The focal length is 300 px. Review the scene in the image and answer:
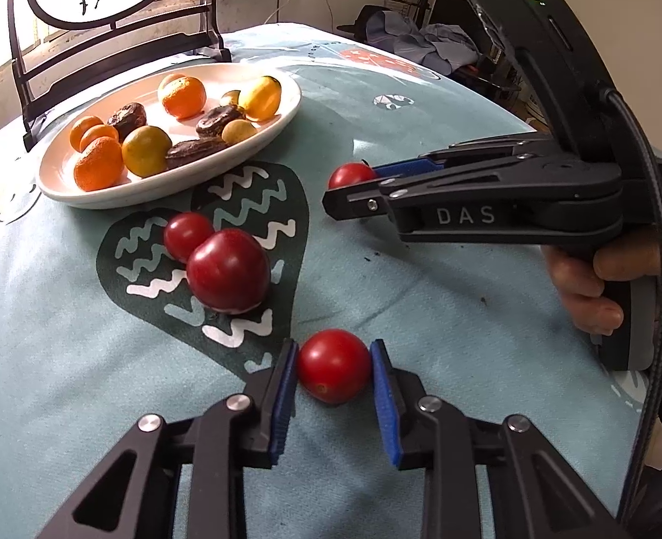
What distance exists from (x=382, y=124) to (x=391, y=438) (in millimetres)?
270

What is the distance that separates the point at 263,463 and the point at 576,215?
0.112 metres

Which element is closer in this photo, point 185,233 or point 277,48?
point 185,233

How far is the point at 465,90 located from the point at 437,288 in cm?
42.4

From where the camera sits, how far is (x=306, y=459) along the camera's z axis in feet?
0.345

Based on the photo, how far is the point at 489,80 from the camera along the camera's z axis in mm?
783

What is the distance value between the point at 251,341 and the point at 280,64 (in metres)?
0.398

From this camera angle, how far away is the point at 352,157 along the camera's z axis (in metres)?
0.224

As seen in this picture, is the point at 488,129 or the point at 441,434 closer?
the point at 441,434

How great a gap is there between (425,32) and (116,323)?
1472 mm

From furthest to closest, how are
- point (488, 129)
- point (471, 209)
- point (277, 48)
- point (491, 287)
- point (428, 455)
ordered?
1. point (277, 48)
2. point (488, 129)
3. point (491, 287)
4. point (471, 209)
5. point (428, 455)

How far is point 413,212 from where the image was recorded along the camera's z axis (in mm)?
99

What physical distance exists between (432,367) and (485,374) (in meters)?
0.031

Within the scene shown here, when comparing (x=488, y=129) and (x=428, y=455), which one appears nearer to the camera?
(x=428, y=455)

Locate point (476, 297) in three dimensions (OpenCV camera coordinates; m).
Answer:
(0.086, 0.017, 0.162)

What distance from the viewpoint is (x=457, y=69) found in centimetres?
78.7

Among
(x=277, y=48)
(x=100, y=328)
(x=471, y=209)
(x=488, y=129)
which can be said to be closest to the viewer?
(x=471, y=209)

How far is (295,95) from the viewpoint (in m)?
0.222

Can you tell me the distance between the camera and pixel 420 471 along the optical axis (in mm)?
105

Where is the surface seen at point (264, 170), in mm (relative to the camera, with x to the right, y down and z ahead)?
(-47, -70, 200)

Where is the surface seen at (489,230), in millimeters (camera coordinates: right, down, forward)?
(51, -13, 85)

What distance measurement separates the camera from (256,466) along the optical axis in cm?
6.6

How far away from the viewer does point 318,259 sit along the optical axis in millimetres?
168
